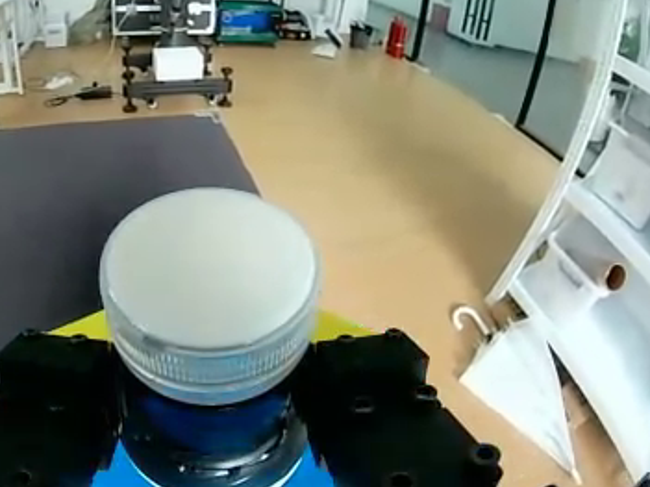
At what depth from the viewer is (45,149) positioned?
406mm

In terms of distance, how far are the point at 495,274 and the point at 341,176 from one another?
902 mm

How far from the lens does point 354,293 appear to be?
4.694 feet

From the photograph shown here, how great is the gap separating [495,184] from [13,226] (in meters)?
2.37

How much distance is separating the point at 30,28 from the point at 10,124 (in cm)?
180.4

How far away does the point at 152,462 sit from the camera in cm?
9.5

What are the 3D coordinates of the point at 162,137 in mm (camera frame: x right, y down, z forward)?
(-220, -142, 486)

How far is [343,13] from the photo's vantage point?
4.14 m

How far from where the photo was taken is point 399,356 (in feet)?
0.31

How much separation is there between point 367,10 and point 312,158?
11.256ft

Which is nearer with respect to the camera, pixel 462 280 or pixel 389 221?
pixel 462 280

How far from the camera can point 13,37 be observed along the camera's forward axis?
1.74m

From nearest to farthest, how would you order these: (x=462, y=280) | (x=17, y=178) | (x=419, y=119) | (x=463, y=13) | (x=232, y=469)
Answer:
(x=232, y=469)
(x=17, y=178)
(x=462, y=280)
(x=419, y=119)
(x=463, y=13)

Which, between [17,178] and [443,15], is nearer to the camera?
[17,178]

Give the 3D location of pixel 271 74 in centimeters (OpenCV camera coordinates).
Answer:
(-39.2, -131.6, 285.3)

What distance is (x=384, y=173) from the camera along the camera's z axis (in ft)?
6.82

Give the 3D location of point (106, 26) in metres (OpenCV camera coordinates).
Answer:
(-2.039, -2.052, 2.895)

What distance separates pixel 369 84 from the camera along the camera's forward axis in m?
3.08

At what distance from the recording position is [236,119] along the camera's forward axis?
7.213 ft

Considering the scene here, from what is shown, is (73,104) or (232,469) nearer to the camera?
(232,469)

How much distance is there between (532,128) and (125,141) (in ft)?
11.16

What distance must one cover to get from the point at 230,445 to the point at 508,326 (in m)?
1.35

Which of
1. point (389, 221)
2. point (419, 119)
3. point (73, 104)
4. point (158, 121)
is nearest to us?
point (158, 121)
